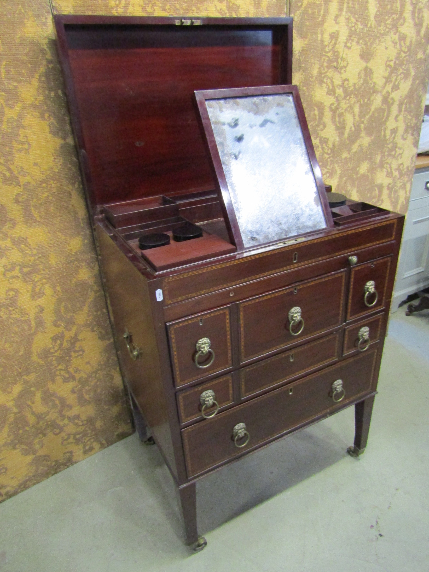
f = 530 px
Check: the mirror wooden frame at [220, 168] nearer than 100 cm to camera? Yes or no? no
How far from the camera would you say the drawer at [276, 412] is in centimetres? Answer in a sentence. The picture puts the drawer at [276, 412] at a depth of 152 cm.
the tapered square leg at [190, 515] or the spot at [207, 130] nearer to camera
Answer in a sentence. Measured from the camera, the closer of the tapered square leg at [190, 515] and the spot at [207, 130] is the spot at [207, 130].
Depth of the rectangular mirror glass at [265, 166] from the viewer in centimetres? Answer in a sentence. The camera is separated from the rectangular mirror glass at [265, 166] by 136 cm.
